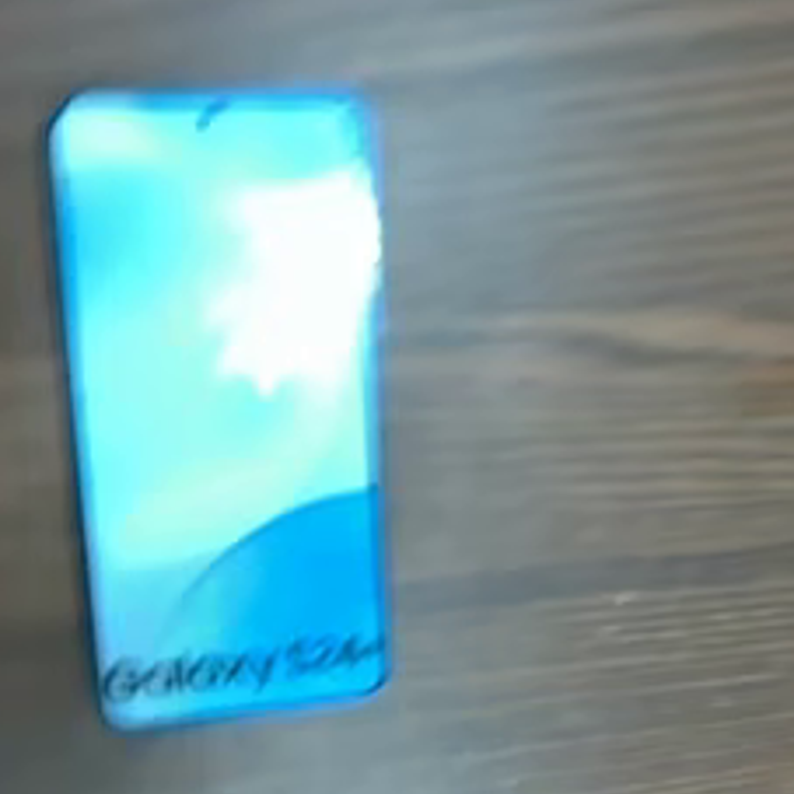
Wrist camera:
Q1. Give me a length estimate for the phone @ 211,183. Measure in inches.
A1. Around 6.2 in, longest side.

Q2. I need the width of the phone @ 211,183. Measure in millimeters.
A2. My estimate is 76 mm.

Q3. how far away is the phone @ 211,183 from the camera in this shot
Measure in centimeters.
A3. Depth: 28.2 cm.

